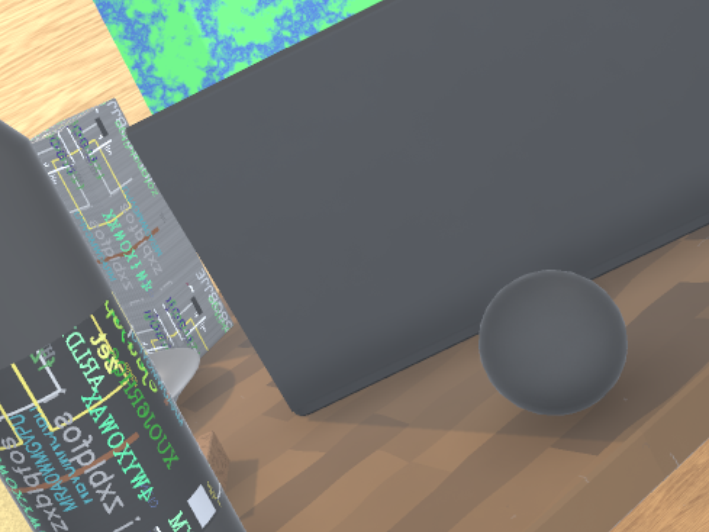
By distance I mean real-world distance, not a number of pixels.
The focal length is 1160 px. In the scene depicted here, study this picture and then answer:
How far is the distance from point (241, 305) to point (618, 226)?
0.743 ft

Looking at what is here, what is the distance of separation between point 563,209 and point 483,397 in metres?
0.122

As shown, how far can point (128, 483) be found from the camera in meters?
0.507

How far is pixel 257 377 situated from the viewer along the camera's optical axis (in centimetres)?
80.6

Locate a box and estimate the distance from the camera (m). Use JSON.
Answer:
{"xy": [132, 231], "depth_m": 0.868}

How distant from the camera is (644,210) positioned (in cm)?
68.7

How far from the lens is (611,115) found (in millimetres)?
639

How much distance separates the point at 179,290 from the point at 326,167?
0.323 meters

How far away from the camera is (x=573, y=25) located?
0.598m

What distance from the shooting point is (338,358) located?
0.687 meters

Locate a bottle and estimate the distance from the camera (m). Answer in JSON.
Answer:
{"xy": [34, 350], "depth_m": 0.485}

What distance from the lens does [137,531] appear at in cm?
51.1

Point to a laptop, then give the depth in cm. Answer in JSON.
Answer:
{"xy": [511, 121], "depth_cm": 62.2}

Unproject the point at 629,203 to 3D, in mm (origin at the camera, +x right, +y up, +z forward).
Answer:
(159, 36, 681)

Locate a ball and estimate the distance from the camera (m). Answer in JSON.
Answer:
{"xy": [553, 342], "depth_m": 0.532}

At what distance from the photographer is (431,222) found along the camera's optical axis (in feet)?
2.122

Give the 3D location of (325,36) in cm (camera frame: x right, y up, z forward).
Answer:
(-1.4, 11.1, 56.2)
